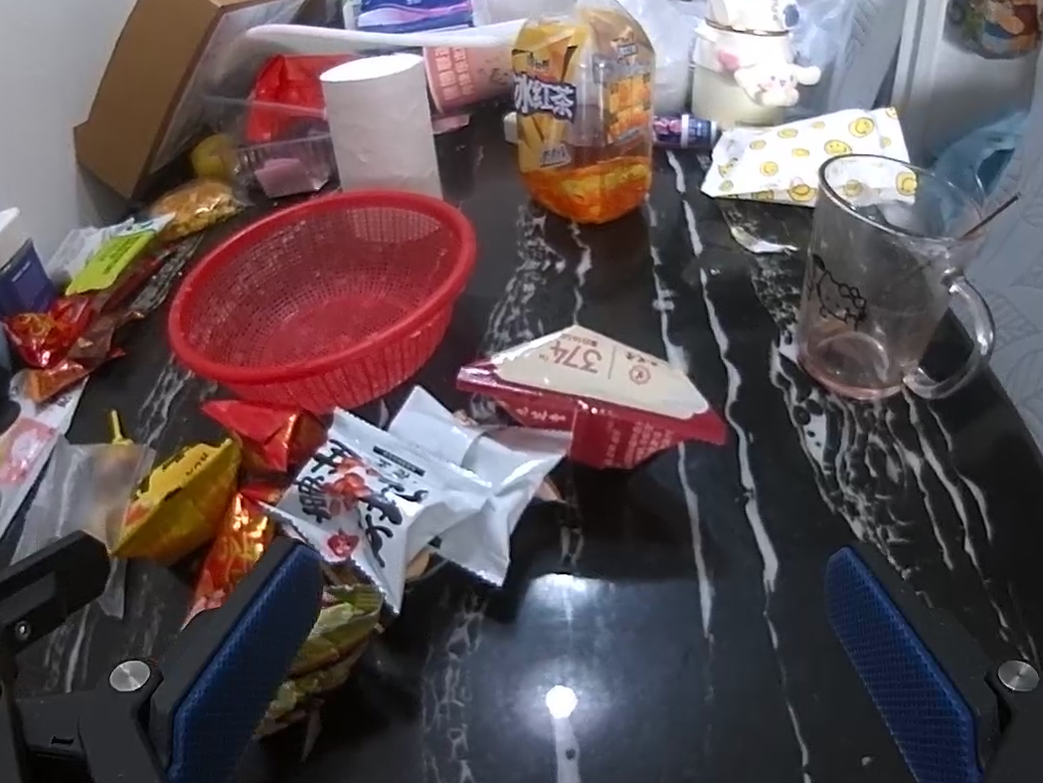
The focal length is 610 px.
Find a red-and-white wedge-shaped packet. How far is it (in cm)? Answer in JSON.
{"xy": [622, 405], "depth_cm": 22.4}
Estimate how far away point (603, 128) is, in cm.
38.6
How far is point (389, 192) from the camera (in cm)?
36.8
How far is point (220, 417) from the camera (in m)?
0.235
